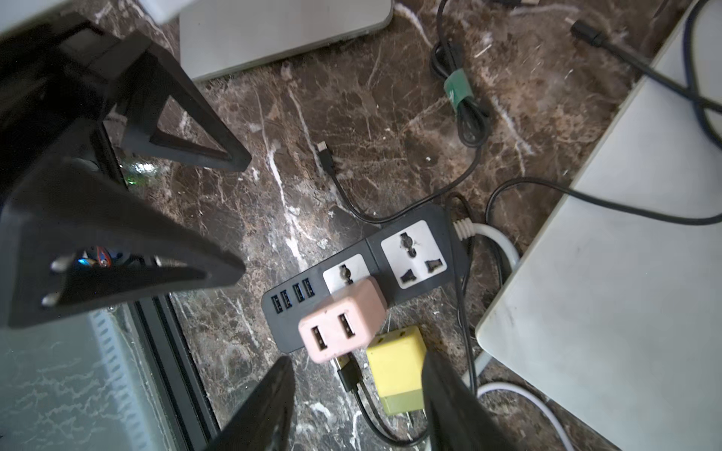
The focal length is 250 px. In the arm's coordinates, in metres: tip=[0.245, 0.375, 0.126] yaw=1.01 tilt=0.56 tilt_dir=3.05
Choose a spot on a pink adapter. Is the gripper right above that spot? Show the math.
Pink adapter: at (344, 320)
Going straight down, the gripper lands at: (385, 322)
Gap right in the picture ~ -0.020 m
Gap up in the picture ~ 0.002 m
Picture right, in the arm's axes = (cos(yaw), sin(yaw)) = (cos(1.01), sin(1.01)) = (0.532, 0.847)
Picture up, in the arm's axes = (-sin(yaw), cos(yaw)) = (-0.847, 0.532)
Move = gap right * picture right + gap up * picture up = -0.020 * (0.532, 0.847) + 0.002 * (-0.847, 0.532) = (-0.012, -0.016) m
New position = tip + move = (0.245, 0.375) + (-0.012, -0.016) = (0.233, 0.359) m
Length of the move = sqrt((-0.012)**2 + (-0.016)**2) = 0.02000 m
Lined up (within 0.02 m)? 0.02000 >= 0.02, so no
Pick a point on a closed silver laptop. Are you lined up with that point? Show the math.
Closed silver laptop: at (285, 35)
Going straight down, the gripper lands at: (385, 322)
Gap right in the picture ~ -0.096 m
Gap up in the picture ~ 0.205 m
Picture right, in the arm's axes = (cos(yaw), sin(yaw)) = (cos(1.01), sin(1.01)) = (0.532, 0.847)
Picture up, in the arm's axes = (-sin(yaw), cos(yaw)) = (-0.847, 0.532)
Move = gap right * picture right + gap up * picture up = -0.096 * (0.532, 0.847) + 0.205 * (-0.847, 0.532) = (-0.225, 0.028) m
New position = tip + move = (0.245, 0.375) + (-0.225, 0.028) = (0.020, 0.403) m
Length of the move = sqrt((-0.225)**2 + 0.028**2) = 0.227 m
Lined up (within 0.02 m)? 0.227 >= 0.02, so no
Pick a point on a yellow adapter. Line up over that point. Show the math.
Yellow adapter: at (398, 367)
Going straight down, the gripper lands at: (385, 322)
Gap right in the picture ~ 0.003 m
Gap up in the picture ~ -0.040 m
Picture right, in the arm's axes = (cos(yaw), sin(yaw)) = (cos(1.01), sin(1.01)) = (0.532, 0.847)
Picture up, in the arm's axes = (-sin(yaw), cos(yaw)) = (-0.847, 0.532)
Move = gap right * picture right + gap up * picture up = 0.003 * (0.532, 0.847) + (-0.040) * (-0.847, 0.532) = (0.035, -0.019) m
New position = tip + move = (0.245, 0.375) + (0.035, -0.019) = (0.280, 0.356) m
Length of the move = sqrt(0.035**2 + (-0.019)**2) = 0.040 m
Lined up before moving (within 0.02 m)? 0.040 >= 0.02, so no
